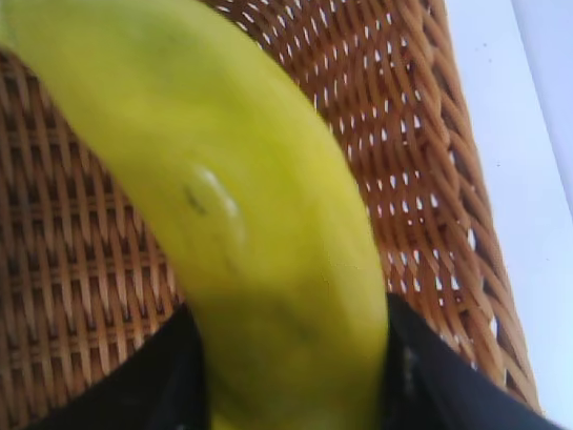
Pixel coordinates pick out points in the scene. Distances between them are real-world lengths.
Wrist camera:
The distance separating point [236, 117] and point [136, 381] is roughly 43 mm.
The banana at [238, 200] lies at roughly 86 mm from the camera.
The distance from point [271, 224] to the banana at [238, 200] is 7 mm.
